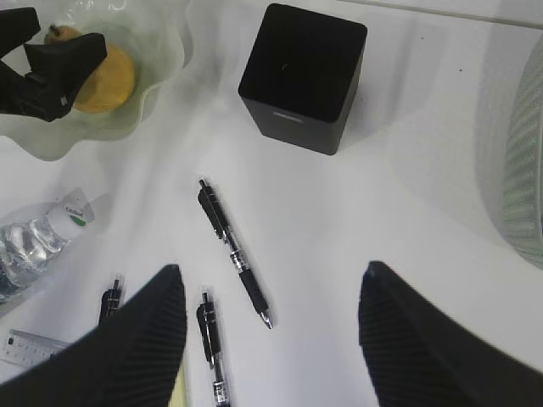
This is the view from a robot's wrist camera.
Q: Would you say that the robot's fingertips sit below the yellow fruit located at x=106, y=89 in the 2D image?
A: Yes.
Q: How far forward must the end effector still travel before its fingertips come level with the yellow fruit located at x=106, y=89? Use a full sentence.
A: In the pointing direction, the distance still to close between the jaws and the yellow fruit located at x=106, y=89 is 28.7 cm.
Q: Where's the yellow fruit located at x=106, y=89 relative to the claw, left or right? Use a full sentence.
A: Aligning the TCP with the yellow fruit located at x=106, y=89 requires a shift to the left.
